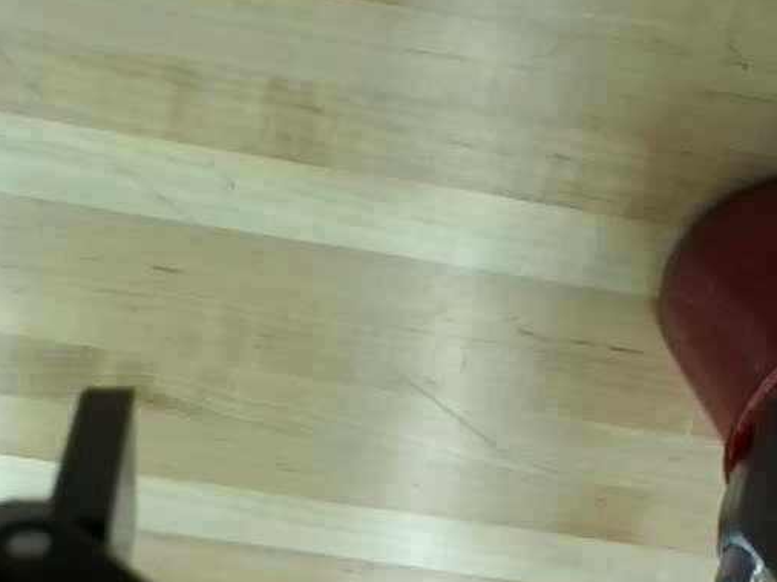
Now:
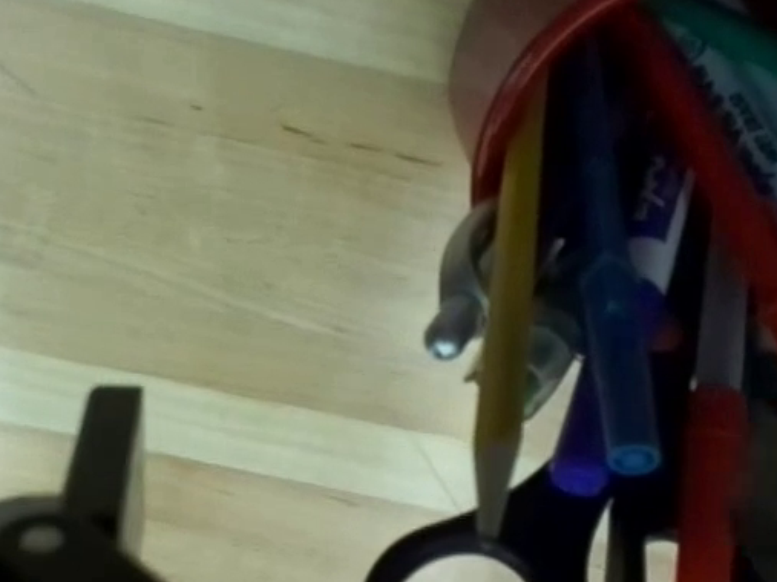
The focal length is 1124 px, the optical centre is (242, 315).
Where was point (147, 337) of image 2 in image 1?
[397, 484]
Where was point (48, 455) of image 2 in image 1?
[302, 570]
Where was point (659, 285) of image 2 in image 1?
out of view
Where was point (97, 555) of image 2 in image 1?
on the gripper
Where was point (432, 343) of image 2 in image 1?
out of view
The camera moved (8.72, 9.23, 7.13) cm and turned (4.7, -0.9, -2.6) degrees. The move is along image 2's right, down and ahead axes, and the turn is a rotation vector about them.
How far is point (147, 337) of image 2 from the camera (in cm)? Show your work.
Match in image 1: (397, 484)
Lens distortion: small
With the camera's turn undone = (397, 484) rotated by (-4.7, 0.9, 2.6) degrees = (408, 588)
Disparity in x = 408 − 147 = 261 px
Pixels from centre = 408 − 242 = 166 px
Depth = (focal length × move right − pixels from centre × move ahead) ÷ disparity = (1124 × 8.72 − 166 × 7.13) ÷ 261 = (9801.28 − 1183.58) ÷ 261 = 8617.7 ÷ 261 = 33.0 cm
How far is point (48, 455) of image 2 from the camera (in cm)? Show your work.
Match in image 1: (302, 570)
Lens distortion: small
With the camera's turn undone = (302, 570) rotated by (-4.7, 0.9, 2.6) degrees = (307, 672)
Disparity in x = 307 − 48 = 259 px
Pixels from centre = 307 − 242 = 65 px
Depth = (focal length × move right − pixels from centre × move ahead) ÷ disparity = (1124 × 8.72 − 65 × 7.13) ÷ 259 = (9801.28 − 463.45) ÷ 259 = 9337.83 ÷ 259 = 36.1 cm
